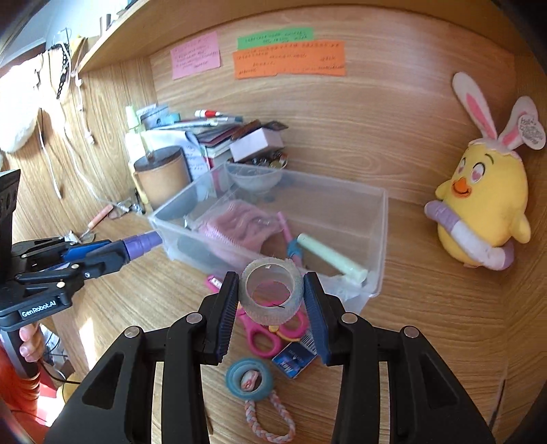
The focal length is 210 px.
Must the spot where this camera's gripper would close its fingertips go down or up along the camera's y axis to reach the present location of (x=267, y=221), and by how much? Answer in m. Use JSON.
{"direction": "up", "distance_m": 0.043}

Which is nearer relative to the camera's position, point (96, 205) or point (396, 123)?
point (396, 123)

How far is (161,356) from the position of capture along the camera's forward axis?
62 millimetres

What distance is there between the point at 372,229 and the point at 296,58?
1.000ft

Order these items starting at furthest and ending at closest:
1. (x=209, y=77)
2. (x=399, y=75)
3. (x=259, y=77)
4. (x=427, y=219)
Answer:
(x=209, y=77) → (x=259, y=77) → (x=427, y=219) → (x=399, y=75)

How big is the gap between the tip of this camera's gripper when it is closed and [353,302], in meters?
0.077

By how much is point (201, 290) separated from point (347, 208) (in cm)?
22.3

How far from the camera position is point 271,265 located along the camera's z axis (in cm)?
12.2

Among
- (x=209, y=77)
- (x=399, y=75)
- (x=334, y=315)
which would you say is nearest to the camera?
(x=334, y=315)

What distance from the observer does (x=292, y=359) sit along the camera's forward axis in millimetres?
162

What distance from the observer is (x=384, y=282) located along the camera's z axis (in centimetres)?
22.0

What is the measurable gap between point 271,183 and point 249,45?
0.270 metres

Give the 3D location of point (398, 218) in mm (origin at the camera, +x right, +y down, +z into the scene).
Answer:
(214, -14, 305)

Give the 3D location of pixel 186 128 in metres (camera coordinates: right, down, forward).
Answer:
(-0.140, -0.167, 0.310)

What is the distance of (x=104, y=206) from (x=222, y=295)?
19.25 inches

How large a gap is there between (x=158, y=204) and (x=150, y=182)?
0.044 meters

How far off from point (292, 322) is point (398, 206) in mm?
283

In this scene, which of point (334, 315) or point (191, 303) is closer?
point (334, 315)

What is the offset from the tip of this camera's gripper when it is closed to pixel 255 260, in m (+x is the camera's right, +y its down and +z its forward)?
(-0.009, -0.017, -0.006)

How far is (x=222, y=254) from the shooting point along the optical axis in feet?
0.667

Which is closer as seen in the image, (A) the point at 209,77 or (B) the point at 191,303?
(B) the point at 191,303

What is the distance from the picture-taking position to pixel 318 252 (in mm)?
239

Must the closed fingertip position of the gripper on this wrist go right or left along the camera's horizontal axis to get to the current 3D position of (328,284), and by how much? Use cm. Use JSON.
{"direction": "right", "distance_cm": 4.4}

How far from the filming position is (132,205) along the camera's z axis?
399 millimetres

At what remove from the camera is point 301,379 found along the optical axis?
0.496 ft

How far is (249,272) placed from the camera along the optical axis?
11.9 cm

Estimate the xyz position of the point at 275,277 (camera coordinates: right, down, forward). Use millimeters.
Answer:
(4, 31, 127)
